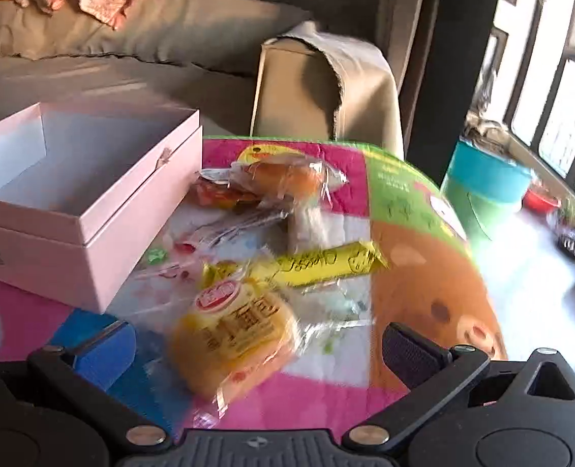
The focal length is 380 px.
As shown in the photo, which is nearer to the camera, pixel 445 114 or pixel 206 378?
pixel 206 378

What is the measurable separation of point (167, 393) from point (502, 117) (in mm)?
3950

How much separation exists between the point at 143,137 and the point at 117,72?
0.831 meters

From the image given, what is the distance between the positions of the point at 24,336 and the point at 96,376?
0.485 feet

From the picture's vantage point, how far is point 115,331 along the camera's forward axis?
0.107m

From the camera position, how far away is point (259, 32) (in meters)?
1.131

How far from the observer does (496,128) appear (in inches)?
117.03

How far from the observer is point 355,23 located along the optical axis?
1172 millimetres

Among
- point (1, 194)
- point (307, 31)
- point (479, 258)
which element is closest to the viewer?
point (1, 194)

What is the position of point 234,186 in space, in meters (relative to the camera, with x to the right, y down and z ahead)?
(-0.045, -0.040, 0.321)

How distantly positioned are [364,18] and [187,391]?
1.334 m

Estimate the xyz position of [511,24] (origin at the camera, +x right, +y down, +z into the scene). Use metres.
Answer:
(2.190, -1.981, 2.758)

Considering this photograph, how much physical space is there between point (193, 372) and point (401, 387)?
12.9 cm

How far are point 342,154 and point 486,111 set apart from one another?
11.494 ft

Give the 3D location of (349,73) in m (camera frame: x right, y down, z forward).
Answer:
(0.112, -0.279, 0.617)

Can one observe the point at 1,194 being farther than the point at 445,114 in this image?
No

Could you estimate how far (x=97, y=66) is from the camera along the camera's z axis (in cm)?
101.6

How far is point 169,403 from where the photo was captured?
7.19 inches

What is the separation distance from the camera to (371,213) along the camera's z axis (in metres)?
0.391

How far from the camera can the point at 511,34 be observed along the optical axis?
280.3 cm

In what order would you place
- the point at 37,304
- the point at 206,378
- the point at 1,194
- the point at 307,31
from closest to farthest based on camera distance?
the point at 206,378 < the point at 37,304 < the point at 1,194 < the point at 307,31

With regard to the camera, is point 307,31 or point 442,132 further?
point 442,132

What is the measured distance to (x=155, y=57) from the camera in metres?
1.207
